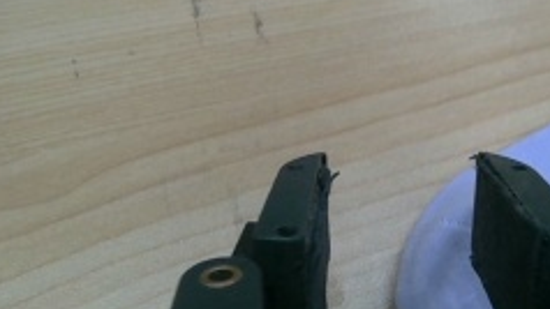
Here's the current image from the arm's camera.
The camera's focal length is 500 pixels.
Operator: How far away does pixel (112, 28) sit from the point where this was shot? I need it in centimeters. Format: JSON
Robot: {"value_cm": 18.9}
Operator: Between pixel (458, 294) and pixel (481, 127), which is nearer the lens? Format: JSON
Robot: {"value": "pixel (458, 294)"}
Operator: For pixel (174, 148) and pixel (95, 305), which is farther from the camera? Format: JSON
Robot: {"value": "pixel (174, 148)"}
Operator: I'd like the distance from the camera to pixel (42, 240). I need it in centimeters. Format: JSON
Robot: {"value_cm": 15.2}
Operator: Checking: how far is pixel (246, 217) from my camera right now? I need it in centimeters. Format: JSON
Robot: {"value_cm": 14.9}
